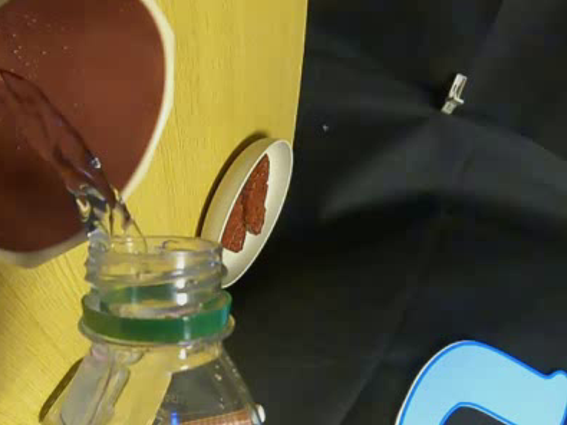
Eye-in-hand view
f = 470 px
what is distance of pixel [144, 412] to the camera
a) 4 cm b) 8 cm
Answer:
b) 8 cm
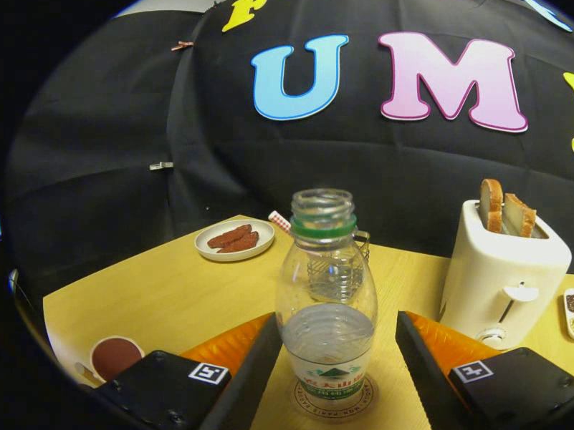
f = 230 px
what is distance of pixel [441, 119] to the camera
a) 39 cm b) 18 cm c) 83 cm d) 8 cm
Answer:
a) 39 cm
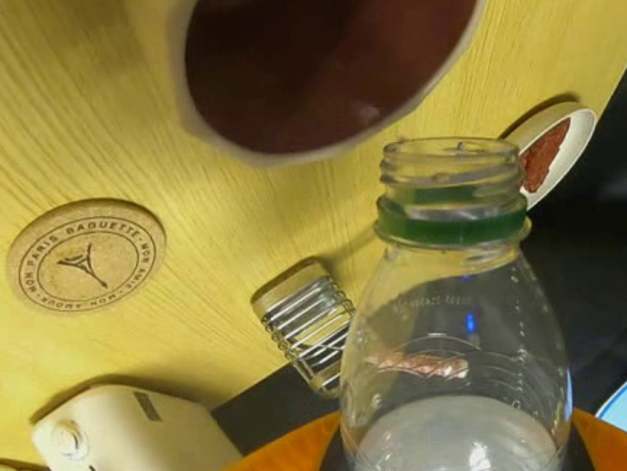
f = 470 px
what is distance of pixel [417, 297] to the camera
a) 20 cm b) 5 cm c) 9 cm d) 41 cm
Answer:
c) 9 cm
